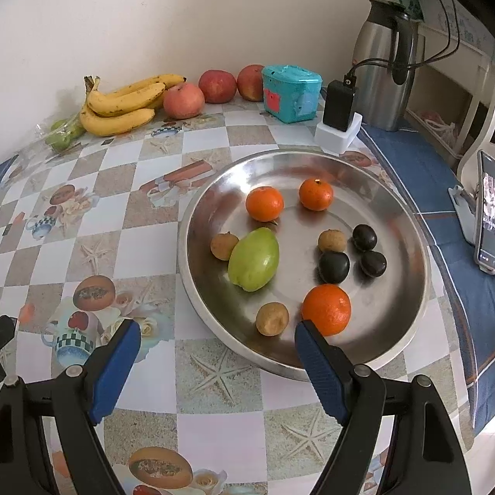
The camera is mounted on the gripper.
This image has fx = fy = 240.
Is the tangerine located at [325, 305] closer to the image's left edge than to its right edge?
No
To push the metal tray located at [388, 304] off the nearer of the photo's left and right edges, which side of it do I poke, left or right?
Left
